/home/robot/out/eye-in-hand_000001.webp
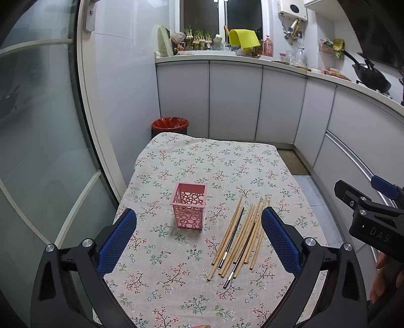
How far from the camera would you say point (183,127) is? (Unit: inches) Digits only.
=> 39.6
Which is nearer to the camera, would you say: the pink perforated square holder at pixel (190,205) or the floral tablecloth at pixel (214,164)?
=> pink perforated square holder
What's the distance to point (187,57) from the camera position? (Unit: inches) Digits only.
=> 36.2
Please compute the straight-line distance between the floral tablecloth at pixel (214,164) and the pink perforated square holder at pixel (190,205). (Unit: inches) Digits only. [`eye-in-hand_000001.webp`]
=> 12.2
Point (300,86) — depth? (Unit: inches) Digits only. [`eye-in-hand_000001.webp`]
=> 37.3
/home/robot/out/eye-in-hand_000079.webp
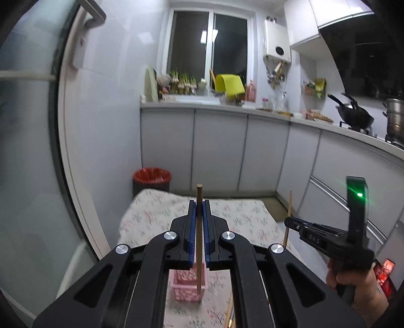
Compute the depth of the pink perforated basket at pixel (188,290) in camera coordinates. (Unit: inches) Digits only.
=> 10.1
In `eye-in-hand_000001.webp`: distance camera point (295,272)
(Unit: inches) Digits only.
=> 2.1
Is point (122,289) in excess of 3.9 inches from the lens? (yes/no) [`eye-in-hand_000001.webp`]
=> yes
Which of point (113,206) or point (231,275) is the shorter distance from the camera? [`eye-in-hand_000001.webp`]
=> point (231,275)
